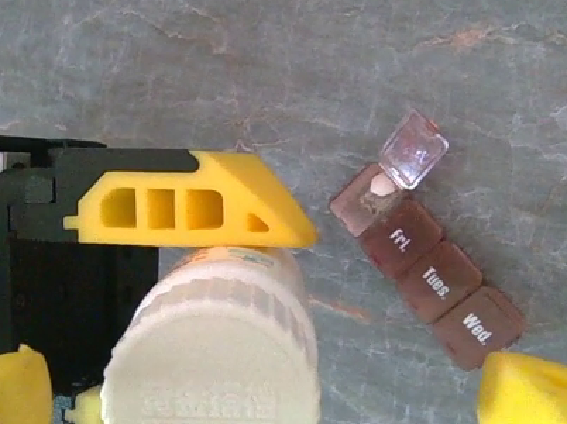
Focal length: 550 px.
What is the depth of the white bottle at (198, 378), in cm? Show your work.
Actual size ≈ 3.9 cm
Edges: (106, 378), (318, 378)
Size in pixels = 318 − 106 = 212 px
Distance = focal length × actual size / size in pixels = 550 × 3.9 / 212 = 10.1 cm
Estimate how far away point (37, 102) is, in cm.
45.5
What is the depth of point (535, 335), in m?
0.279
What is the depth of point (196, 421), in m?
0.099
